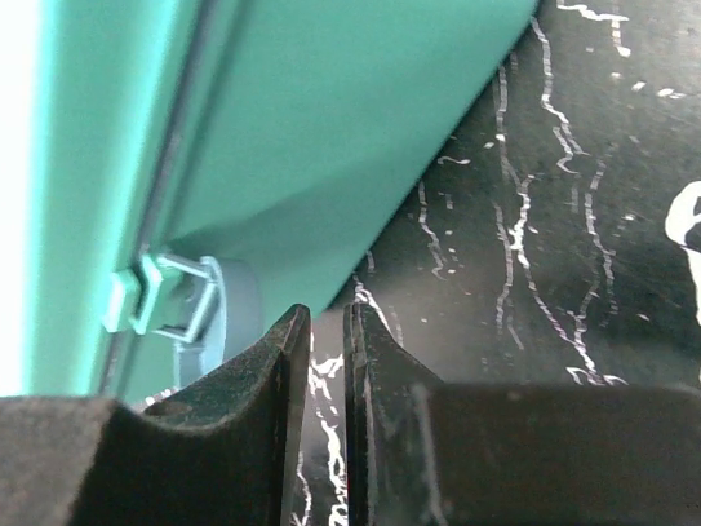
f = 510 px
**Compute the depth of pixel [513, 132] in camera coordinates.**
7.2 inches from the camera.

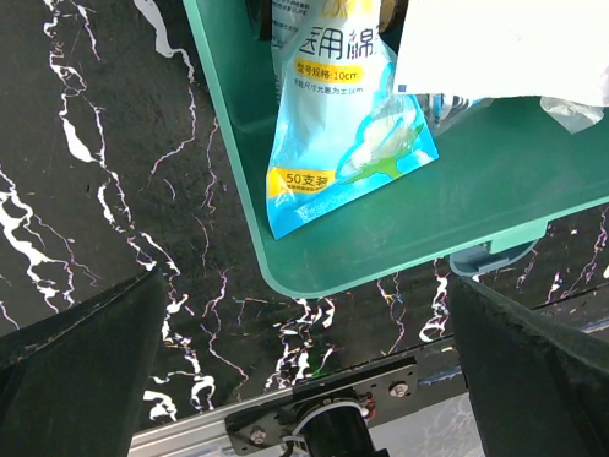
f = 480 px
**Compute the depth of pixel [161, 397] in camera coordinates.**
16.1 inches from the camera.

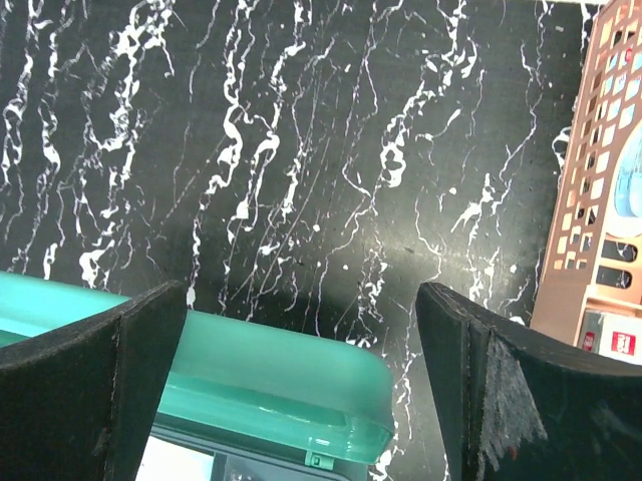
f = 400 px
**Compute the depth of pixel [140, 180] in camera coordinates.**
17.0 inches from the camera.

